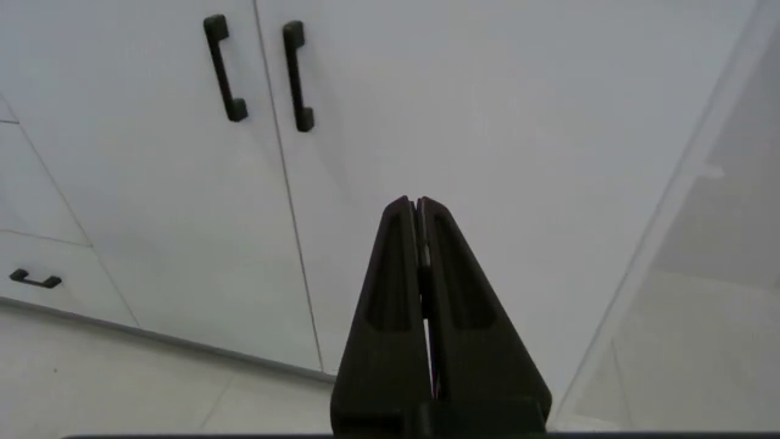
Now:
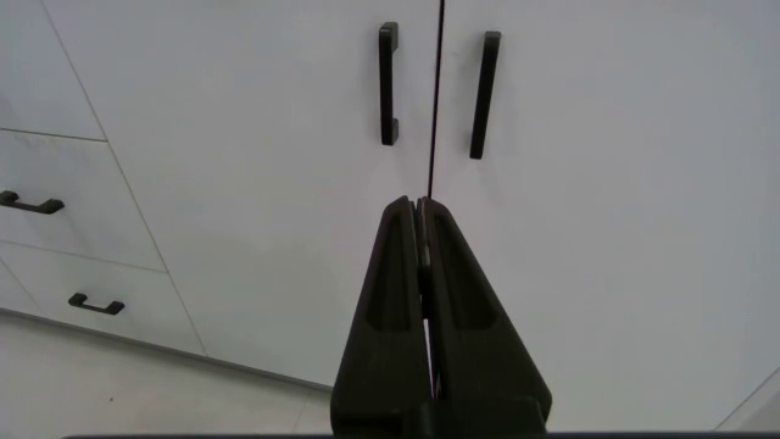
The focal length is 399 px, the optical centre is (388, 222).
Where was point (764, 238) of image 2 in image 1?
[560, 205]
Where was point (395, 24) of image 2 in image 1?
[222, 16]
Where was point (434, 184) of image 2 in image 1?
[284, 159]
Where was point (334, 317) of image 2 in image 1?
[235, 288]
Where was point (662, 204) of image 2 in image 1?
[470, 174]
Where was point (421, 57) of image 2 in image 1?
[247, 45]
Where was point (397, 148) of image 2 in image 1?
[247, 123]
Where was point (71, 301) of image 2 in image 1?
[12, 277]
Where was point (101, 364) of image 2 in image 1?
[50, 338]
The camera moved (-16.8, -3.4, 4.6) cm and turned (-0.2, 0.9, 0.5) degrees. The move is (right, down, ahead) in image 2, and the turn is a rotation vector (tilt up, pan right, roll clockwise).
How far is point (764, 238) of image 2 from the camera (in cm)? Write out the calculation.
Match in image 1: (560, 205)
Lens distortion: small
With the camera's turn undone = (560, 205) rotated by (0.2, -0.9, -0.5) degrees = (552, 202)
Disparity in x = 552 - 764 = -212 px
Pixels from centre = 552 - 388 = 164 px
Depth = (focal length · move right - pixels from centre · move ahead) / disparity = (399 · (-16.8) - 164 · 4.6) / (-212) = (-6703.2 - 754.4) / (-212) = -7457.6 / (-212) = 35.2 cm
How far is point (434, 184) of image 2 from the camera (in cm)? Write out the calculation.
Match in image 1: (284, 159)
Lens distortion: small
With the camera's turn undone = (284, 159) rotated by (0.2, -0.9, -0.5) degrees = (277, 158)
Disparity in x = 277 - 434 = -157 px
Pixels from centre = 277 - 388 = -111 px
Depth = (focal length · move right - pixels from centre · move ahead) / disparity = (399 · (-16.8) - (-111) · 4.6) / (-157) = (-6703.2 - (-510.6)) / (-157) = -6192.6 / (-157) = 39.4 cm
